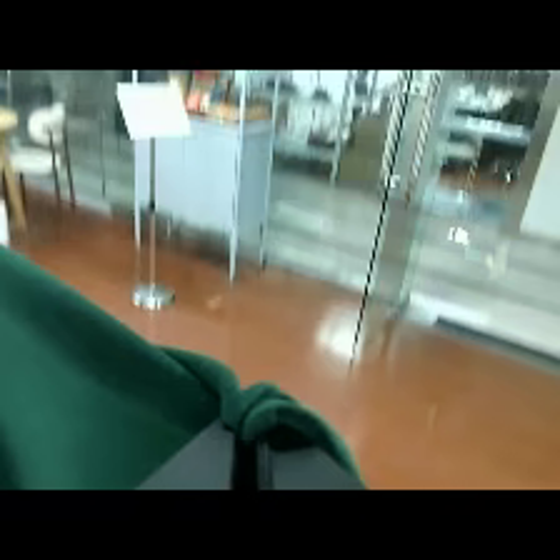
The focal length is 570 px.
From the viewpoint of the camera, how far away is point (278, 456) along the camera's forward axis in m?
0.16

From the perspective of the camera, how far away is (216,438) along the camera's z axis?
16.4 centimetres
